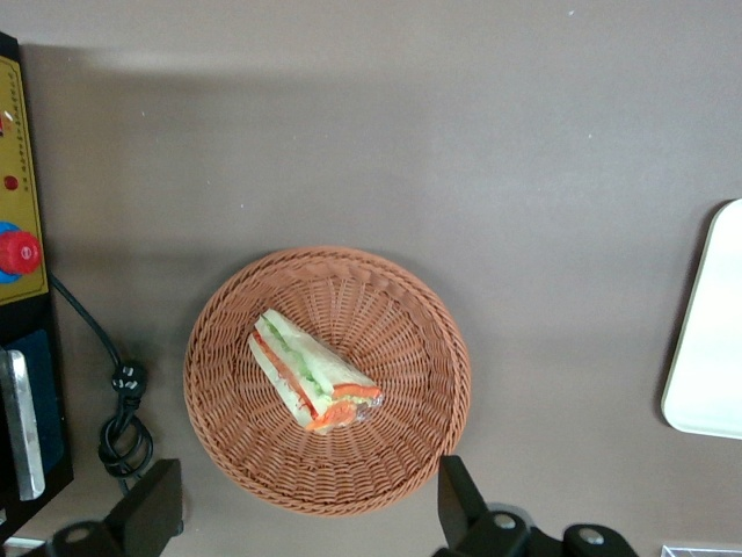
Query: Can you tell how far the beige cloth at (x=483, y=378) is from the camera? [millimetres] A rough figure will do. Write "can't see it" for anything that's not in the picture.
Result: can't see it
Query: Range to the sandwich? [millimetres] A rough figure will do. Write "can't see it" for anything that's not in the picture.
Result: 430
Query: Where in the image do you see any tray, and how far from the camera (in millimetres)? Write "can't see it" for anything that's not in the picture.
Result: (x=708, y=349), 497mm
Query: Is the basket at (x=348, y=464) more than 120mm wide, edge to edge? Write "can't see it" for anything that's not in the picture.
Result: Yes
